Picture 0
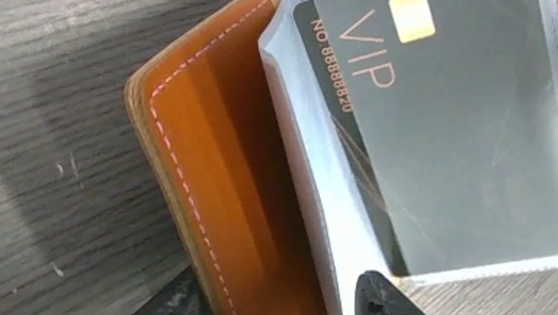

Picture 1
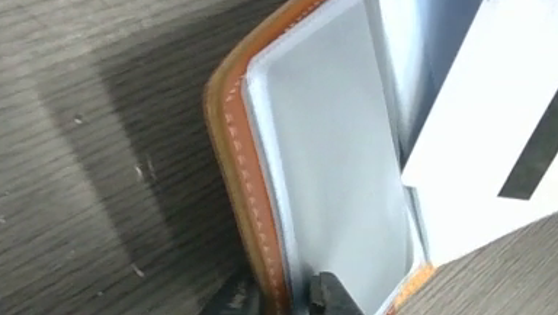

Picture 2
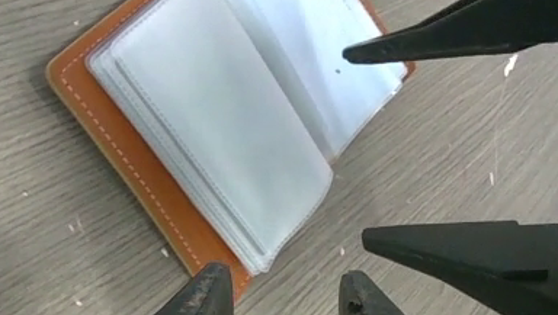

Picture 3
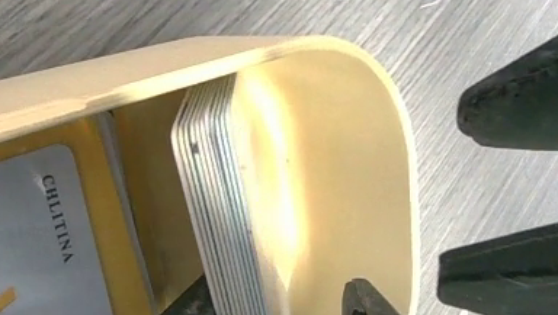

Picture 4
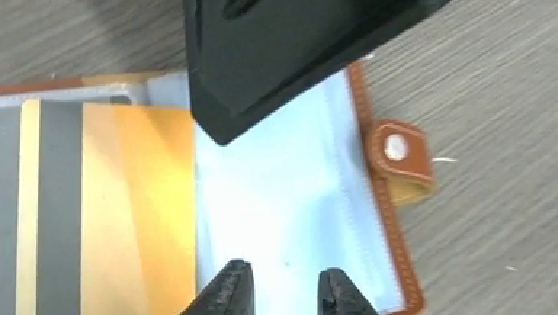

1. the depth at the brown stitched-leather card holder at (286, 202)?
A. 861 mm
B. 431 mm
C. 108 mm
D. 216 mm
D
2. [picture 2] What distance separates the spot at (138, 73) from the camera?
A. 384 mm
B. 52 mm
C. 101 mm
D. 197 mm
D
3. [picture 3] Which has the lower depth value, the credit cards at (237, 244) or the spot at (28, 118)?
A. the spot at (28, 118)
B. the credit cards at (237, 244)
A
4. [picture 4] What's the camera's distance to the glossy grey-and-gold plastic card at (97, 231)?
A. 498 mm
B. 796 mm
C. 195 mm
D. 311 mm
C
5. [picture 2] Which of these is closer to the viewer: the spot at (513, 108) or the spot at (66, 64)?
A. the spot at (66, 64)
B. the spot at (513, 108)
A
